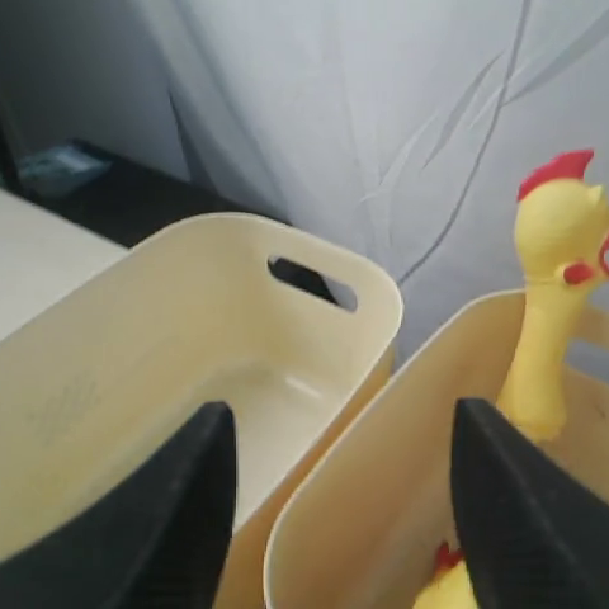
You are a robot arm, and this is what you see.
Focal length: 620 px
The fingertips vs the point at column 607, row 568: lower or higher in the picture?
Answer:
The fingertips are higher in the picture.
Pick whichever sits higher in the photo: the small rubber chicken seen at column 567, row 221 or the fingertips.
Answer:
In the photo, the small rubber chicken seen at column 567, row 221 appears higher than the fingertips.
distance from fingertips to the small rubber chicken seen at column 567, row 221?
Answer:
Close to 25.5 cm.
